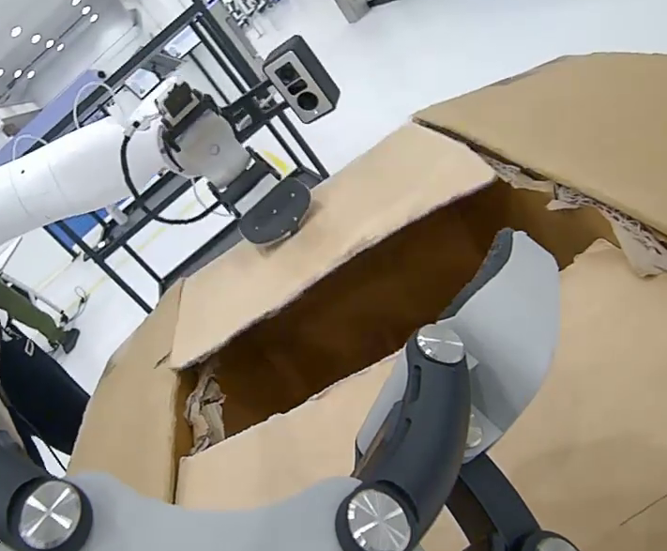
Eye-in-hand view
What depth would a depth sensor at the camera report for the surface at <512, 36>? Round it.

That's 2.3 m.

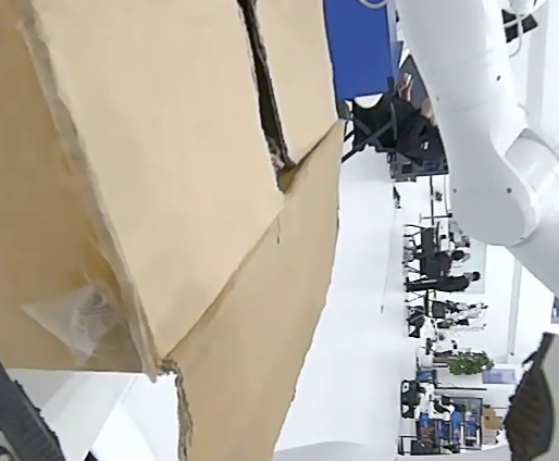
What depth would a depth sensor at the camera report for the surface at <425, 343>? Round it.

That's 7.3 m.

